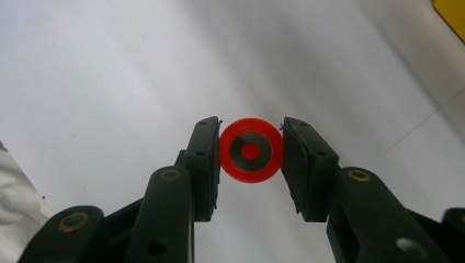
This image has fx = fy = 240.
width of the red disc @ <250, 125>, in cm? Approximately 2.3 cm.
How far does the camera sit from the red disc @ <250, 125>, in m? Approximately 0.087 m.
